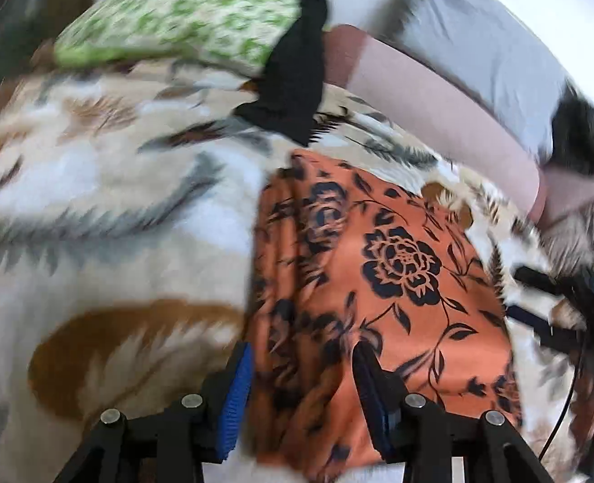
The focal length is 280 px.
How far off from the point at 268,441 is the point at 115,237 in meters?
0.170

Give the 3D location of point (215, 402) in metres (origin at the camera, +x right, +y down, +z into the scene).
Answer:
(-0.025, 0.047, 0.071)

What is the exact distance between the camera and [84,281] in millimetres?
143

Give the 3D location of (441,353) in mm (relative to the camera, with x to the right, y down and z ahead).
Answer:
(97, 72, 156)

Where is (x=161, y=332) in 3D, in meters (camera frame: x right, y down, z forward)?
(-0.080, 0.051, 0.143)

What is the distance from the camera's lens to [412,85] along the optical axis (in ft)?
1.707

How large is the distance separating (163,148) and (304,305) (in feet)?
0.726

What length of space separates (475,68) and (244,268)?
782 mm

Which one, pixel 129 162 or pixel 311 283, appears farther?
pixel 129 162

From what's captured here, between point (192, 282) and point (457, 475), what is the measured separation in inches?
10.09

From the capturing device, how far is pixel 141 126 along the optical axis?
0.277 metres

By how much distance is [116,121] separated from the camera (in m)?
0.270

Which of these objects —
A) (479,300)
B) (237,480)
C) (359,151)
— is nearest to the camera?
(237,480)

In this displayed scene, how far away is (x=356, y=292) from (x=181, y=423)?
5.03 inches

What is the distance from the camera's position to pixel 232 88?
399 mm

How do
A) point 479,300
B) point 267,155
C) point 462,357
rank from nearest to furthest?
point 462,357, point 479,300, point 267,155

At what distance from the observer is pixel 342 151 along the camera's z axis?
0.407m

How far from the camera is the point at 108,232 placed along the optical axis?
17.4 cm

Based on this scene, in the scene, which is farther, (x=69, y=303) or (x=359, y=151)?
(x=359, y=151)

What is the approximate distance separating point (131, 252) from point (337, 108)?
1.391 feet

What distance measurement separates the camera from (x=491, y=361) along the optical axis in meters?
0.164

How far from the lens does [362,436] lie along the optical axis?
0.103 meters

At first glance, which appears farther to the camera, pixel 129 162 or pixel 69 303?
pixel 129 162
